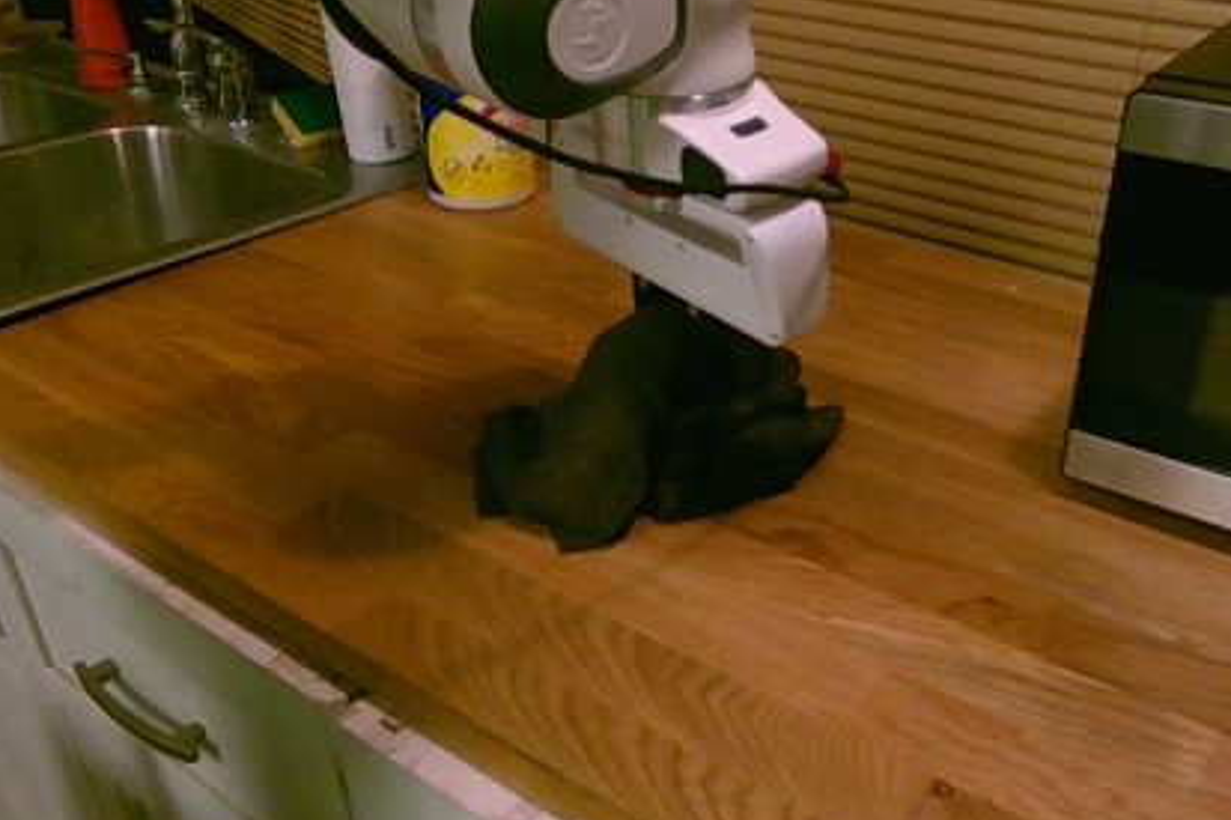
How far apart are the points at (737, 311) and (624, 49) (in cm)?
16.1
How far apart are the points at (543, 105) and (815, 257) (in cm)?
16.4
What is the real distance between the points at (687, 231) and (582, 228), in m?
0.098
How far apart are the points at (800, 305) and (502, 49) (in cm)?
20.1
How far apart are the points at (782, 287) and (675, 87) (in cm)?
11.1
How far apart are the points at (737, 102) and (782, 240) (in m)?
0.075
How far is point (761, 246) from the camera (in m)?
0.584
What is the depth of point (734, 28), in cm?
58.1
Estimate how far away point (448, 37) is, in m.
0.506
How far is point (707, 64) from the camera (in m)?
0.578
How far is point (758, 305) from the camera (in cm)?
61.5
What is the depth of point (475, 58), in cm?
49.9
